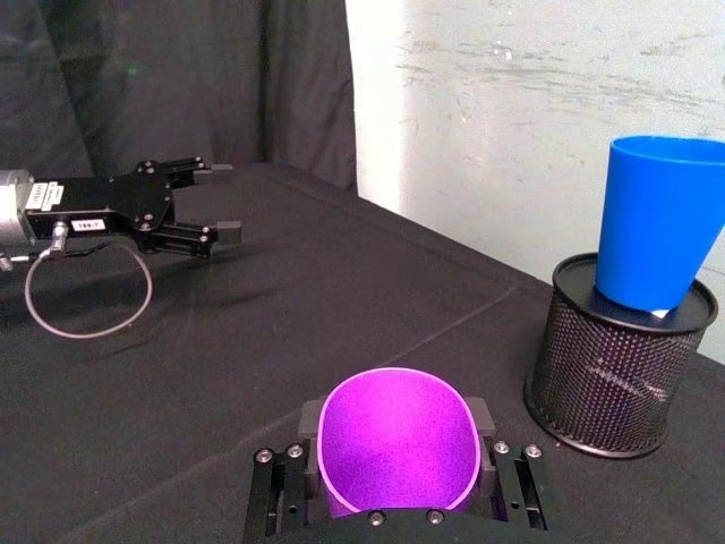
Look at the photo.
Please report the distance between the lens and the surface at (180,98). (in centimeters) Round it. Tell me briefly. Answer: About 74cm from the camera.
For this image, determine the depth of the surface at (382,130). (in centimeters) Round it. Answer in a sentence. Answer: The camera is 105cm from the surface at (382,130).
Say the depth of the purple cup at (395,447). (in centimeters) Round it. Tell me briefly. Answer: Estimated at 17cm.
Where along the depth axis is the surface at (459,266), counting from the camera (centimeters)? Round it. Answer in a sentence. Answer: I'd estimate 48cm.
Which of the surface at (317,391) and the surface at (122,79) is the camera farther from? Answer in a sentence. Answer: The surface at (122,79) is further.
